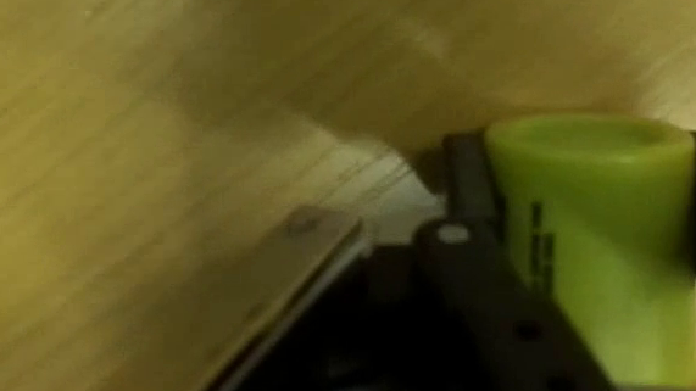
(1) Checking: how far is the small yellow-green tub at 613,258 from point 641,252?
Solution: 0.5 cm
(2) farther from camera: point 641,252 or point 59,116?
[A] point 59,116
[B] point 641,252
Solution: A
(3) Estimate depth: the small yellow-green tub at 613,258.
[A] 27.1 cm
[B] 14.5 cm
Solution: B
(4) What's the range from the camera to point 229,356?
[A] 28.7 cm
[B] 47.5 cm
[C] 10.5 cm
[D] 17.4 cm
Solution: C
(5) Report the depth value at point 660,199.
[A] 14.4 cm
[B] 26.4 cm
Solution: A
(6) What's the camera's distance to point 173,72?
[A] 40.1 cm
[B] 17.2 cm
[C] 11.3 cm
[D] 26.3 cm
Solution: B
